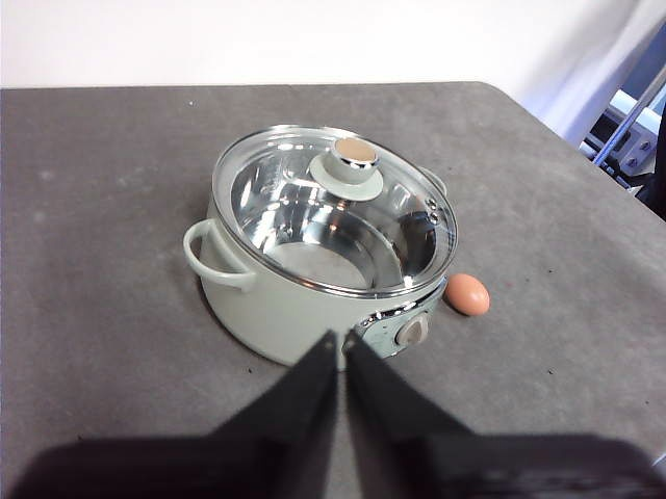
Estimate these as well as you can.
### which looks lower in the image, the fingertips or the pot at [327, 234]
the fingertips

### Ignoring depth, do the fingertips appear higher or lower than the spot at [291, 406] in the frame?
higher

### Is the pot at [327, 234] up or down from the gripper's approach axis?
down

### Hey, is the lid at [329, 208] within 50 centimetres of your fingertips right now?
yep

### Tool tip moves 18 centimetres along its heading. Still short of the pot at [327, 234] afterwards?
yep

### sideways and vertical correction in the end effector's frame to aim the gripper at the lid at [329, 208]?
left 1.3 centimetres and down 7.4 centimetres

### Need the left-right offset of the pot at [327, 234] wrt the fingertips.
left 1.6 centimetres

